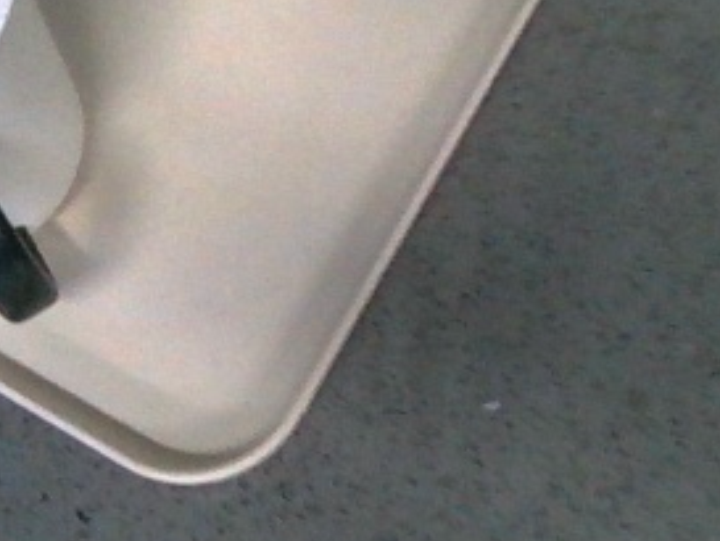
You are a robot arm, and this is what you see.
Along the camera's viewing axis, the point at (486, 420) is 11.7 inches out.
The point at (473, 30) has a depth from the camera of 13.8 inches.
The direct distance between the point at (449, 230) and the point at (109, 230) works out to 4.1 inches.
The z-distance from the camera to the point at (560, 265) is 12.5 inches.
